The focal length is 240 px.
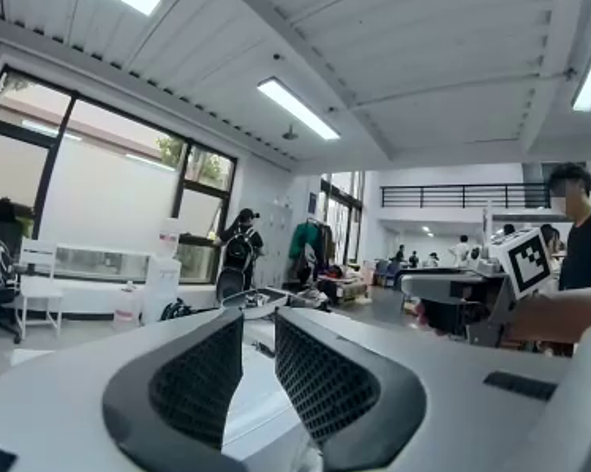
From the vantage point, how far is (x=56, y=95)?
1575 mm

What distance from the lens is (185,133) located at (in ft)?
9.759

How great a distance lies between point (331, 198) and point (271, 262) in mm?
2026

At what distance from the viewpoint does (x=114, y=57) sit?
64.30 inches

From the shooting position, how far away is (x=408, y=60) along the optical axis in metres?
1.663

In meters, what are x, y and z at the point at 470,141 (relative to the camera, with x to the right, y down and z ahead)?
(2.536, -1.231, 2.900)

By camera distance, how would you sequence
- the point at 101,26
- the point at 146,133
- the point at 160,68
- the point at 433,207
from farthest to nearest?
1. the point at 433,207
2. the point at 146,133
3. the point at 160,68
4. the point at 101,26

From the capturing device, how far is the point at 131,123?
2431mm

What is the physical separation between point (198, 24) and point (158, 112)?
1506 mm

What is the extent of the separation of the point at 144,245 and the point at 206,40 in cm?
266.1

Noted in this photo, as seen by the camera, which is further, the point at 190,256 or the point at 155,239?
the point at 190,256

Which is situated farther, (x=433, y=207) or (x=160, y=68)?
(x=433, y=207)

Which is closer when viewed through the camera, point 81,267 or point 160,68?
point 160,68

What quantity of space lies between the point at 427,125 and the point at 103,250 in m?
4.401

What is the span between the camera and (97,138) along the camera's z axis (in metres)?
2.115

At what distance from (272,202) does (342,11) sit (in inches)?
112.15

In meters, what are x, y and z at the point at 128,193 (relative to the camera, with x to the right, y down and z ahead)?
(-2.146, -0.492, 2.589)

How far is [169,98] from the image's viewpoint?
8.007ft

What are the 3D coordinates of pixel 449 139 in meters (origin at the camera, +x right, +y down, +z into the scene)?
(2.227, -1.268, 2.964)

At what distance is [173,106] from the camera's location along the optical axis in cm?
250.3

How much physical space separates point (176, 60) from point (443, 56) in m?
2.534

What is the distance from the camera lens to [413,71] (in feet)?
5.885

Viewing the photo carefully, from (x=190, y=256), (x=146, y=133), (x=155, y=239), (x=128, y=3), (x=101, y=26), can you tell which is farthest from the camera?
(x=190, y=256)
